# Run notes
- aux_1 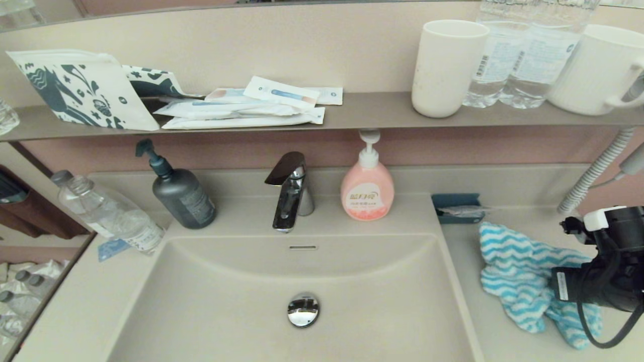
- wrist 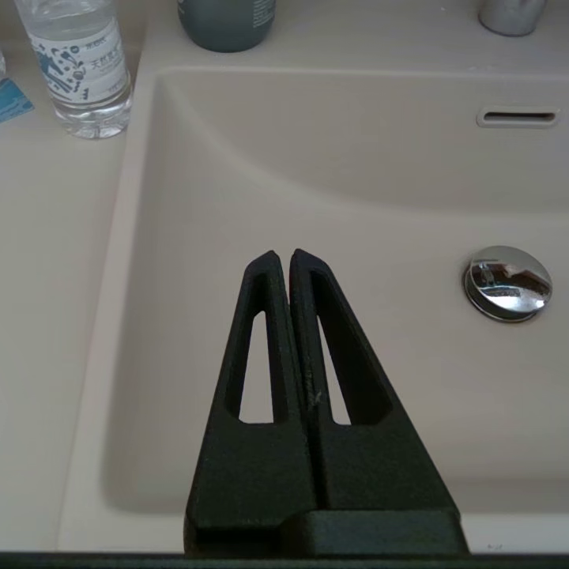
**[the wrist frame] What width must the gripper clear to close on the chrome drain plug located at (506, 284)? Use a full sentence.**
Side to side, the width of the chrome drain plug located at (506, 284) is about 2.8 inches.

